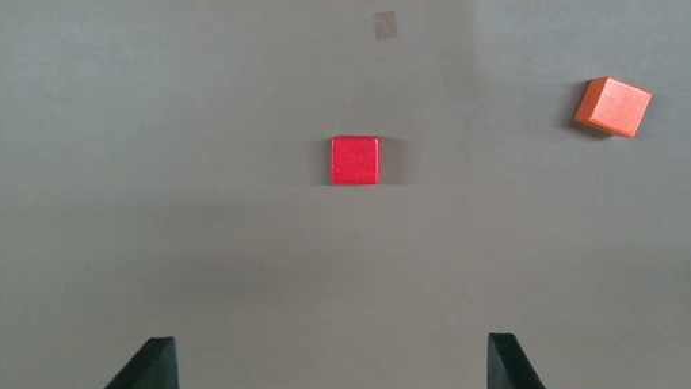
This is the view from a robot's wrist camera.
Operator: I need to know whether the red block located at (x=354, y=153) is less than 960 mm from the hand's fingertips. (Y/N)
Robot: Y
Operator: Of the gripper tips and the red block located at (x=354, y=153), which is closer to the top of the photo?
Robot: the red block located at (x=354, y=153)
